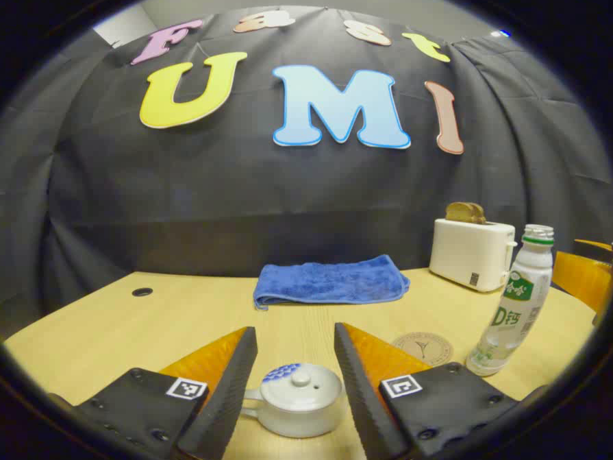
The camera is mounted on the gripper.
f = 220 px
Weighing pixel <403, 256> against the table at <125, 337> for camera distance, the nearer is the table at <125, 337>.
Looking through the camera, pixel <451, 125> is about 57 centimeters away.
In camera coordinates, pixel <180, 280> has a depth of 55 centimeters.
